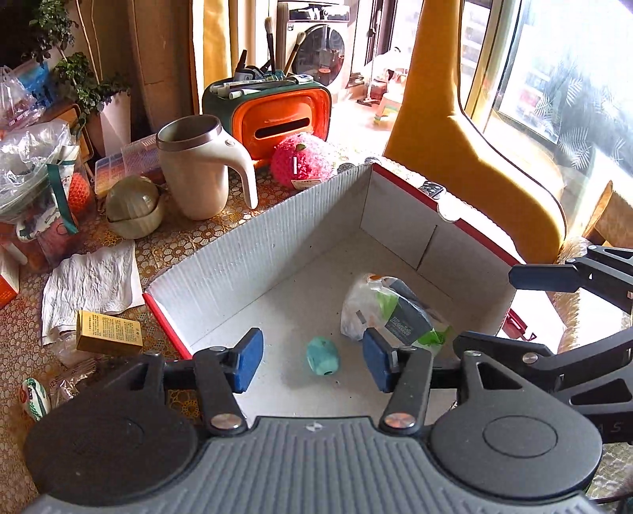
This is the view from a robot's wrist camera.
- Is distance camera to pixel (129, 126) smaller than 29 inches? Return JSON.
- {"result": false}
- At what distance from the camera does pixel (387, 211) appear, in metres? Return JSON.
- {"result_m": 0.350}
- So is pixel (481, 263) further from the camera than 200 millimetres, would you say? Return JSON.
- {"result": true}
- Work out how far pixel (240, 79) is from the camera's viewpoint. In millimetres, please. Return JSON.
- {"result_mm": 416}
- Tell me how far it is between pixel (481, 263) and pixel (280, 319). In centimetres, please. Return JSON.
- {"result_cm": 22.4}
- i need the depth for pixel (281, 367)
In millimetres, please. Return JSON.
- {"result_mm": 278}
